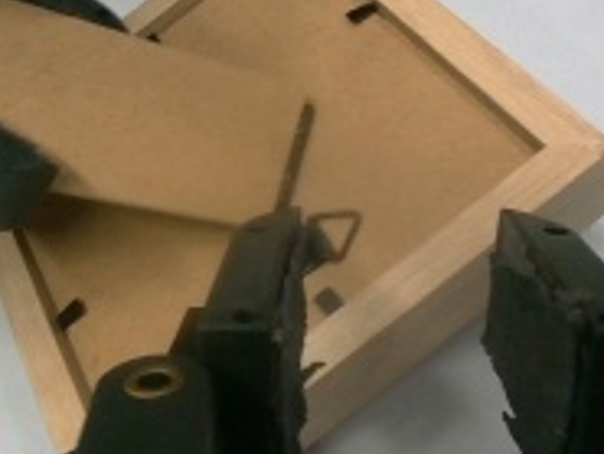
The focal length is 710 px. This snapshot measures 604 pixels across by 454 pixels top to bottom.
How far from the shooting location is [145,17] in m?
0.193

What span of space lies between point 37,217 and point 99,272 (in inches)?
1.09

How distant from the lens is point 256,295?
0.250ft

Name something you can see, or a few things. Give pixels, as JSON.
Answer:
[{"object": "metal hanger", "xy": [331, 240]}]

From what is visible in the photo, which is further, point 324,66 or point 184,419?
point 324,66

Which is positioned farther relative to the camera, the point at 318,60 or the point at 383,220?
the point at 318,60

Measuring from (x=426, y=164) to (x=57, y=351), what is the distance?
0.087 meters

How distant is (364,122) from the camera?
156 millimetres

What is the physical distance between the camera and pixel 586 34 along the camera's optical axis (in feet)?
0.737

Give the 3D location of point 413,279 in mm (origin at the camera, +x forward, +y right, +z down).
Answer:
(131, 21, 10)

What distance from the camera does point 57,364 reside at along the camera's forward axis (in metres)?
0.150

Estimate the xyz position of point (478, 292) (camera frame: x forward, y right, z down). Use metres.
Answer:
(0.137, 0.034, 0.013)

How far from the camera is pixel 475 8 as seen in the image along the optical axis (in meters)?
0.240

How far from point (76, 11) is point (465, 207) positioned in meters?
0.096

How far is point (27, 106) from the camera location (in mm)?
145

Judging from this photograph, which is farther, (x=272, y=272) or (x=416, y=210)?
(x=416, y=210)

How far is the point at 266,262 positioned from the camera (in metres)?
0.084

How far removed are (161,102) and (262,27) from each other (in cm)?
4.1
